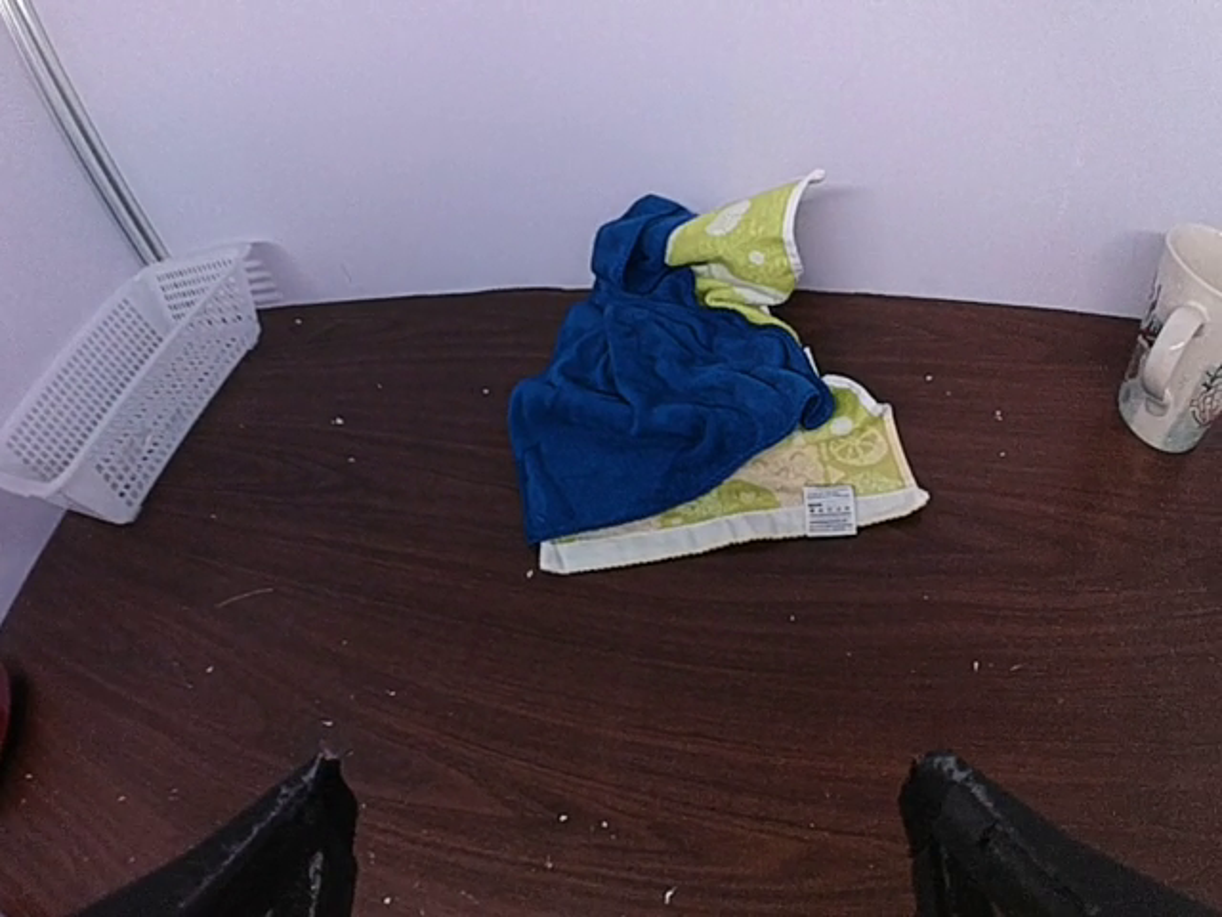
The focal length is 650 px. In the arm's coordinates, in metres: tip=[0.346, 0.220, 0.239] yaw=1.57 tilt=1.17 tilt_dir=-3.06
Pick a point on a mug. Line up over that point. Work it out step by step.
Mug: pixel (1169, 367)
Where the gripper would land: (723, 890)
Offset right in the image ~ 0.287 m
Offset up in the image ~ 0.194 m
Image right, in the arm's axes = (cos(yaw), sin(yaw)) = (cos(1.57), sin(1.57)) = (0.001, 1.000)
Image up, in the arm's axes = (-sin(yaw), cos(yaw)) = (-1.000, 0.001)
Move = offset right * image right + offset up * image up = 0.287 * (0.001, 1.000) + 0.194 * (-1.000, 0.001) = (-0.194, 0.287) m
Goal = tip + move = (0.346, 0.220) + (-0.194, 0.287) = (0.152, 0.507) m
Distance to move = sqrt((-0.194)**2 + 0.287**2) = 0.346 m
Lined up to begin with (within 0.02 m)? 0.346 >= 0.02, so no
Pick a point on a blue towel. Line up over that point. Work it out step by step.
Blue towel: pixel (663, 390)
Where the gripper would land: (723, 890)
Offset right in the image ~ -0.011 m
Offset up in the image ~ 0.308 m
Image right, in the arm's axes = (cos(yaw), sin(yaw)) = (cos(1.57), sin(1.57)) = (0.001, 1.000)
Image up, in the arm's axes = (-sin(yaw), cos(yaw)) = (-1.000, 0.001)
Move = offset right * image right + offset up * image up = -0.011 * (0.001, 1.000) + 0.308 * (-1.000, 0.001) = (-0.308, -0.011) m
Goal = tip + move = (0.346, 0.220) + (-0.308, -0.011) = (0.038, 0.209) m
Distance to move = sqrt((-0.308)**2 + (-0.011)**2) = 0.308 m
Lined up to begin with (within 0.02 m)? 0.308 >= 0.02, so no
